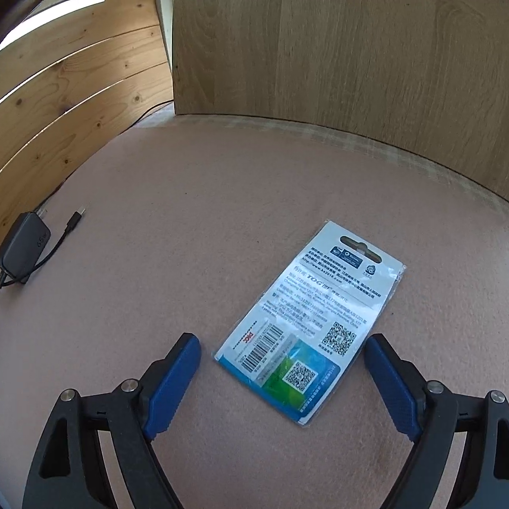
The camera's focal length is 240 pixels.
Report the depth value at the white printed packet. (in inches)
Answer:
4.5
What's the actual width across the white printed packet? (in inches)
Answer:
2.3
